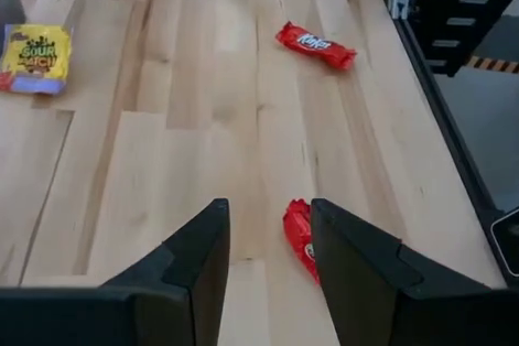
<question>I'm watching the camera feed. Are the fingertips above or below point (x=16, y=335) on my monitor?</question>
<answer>above</answer>
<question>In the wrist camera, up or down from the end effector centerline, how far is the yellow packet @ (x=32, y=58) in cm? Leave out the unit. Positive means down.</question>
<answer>-2.1</answer>
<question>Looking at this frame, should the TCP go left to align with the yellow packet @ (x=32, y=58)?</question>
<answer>yes</answer>
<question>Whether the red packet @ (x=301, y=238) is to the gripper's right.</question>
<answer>yes</answer>
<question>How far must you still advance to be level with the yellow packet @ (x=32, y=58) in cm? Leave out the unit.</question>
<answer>26.8</answer>
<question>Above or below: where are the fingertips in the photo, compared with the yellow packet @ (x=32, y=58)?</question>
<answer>below</answer>
